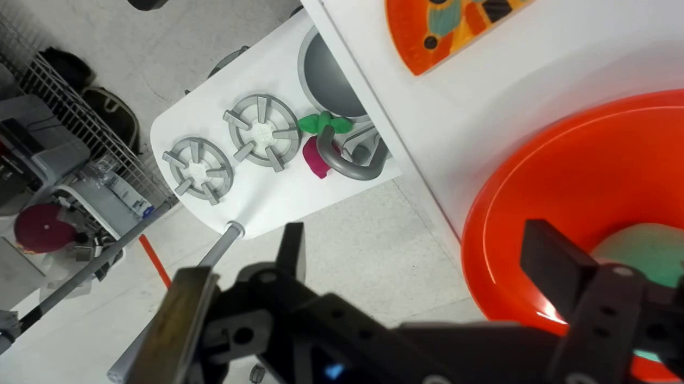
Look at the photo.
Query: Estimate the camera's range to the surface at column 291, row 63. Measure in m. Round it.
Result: About 0.64 m.
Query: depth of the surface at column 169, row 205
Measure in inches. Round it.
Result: About 52 in.
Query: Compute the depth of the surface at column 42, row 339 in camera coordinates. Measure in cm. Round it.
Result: About 229 cm.
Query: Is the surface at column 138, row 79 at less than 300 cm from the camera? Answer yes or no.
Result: Yes.
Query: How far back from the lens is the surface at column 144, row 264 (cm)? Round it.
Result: About 172 cm.
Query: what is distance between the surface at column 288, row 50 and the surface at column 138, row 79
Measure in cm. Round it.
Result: About 88 cm.
